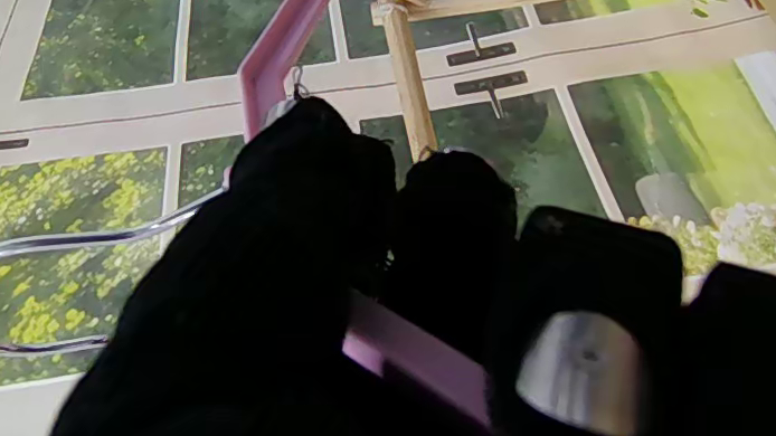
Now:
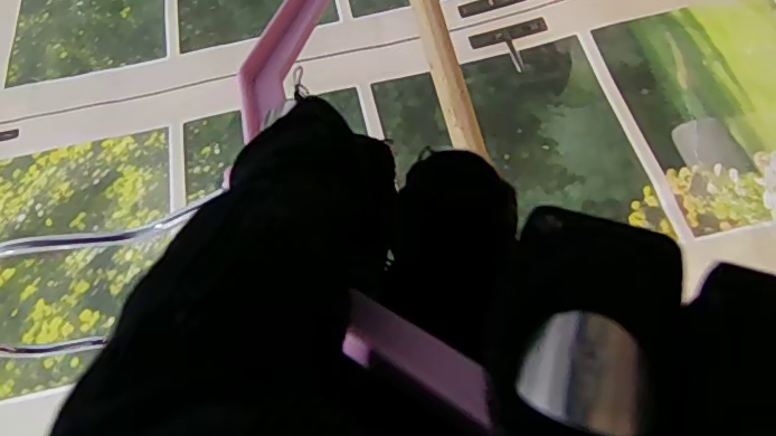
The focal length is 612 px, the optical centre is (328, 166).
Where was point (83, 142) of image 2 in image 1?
[87, 155]
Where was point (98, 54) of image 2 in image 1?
[110, 76]
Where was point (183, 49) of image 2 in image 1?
[189, 77]
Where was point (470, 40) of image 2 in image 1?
[455, 87]
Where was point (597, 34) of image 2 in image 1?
[573, 89]
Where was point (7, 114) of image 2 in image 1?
[19, 124]
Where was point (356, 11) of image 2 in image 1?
[352, 53]
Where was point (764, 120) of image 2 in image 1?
[723, 178]
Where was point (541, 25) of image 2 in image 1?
[522, 77]
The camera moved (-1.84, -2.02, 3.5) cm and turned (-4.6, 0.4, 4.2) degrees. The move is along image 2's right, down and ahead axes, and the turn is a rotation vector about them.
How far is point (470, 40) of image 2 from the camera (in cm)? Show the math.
In image 1: (455, 87)
Lens distortion: small
Corrected for the turn = (455, 87) rotated by (4.6, -0.4, -4.2) degrees = (444, 27)
Disparity in x = 444 − 470 = -26 px
Pixels from centre = 444 − 328 = 116 px
Depth = (focal length × move right − pixels from centre × move ahead) / disparity = (612 × (-1.84) − 116 × 3.5) / (-26) = (-1126.08 − 406) / (-26) = -1532.08 / (-26) = 58.9 cm
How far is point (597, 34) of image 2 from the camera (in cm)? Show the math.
In image 1: (573, 89)
Lens distortion: small
Corrected for the turn = (573, 89) rotated by (4.6, -0.4, -4.2) degrees = (563, 21)
Disparity in x = 563 − 597 = -34 px
Pixels from centre = 563 − 328 = 235 px
Depth = (focal length × move right − pixels from centre × move ahead) / disparity = (612 × (-1.84) − 235 × 3.5) / (-34) = (-1126.08 − 822.5) / (-34) = -1948.58 / (-34) = 57.3 cm
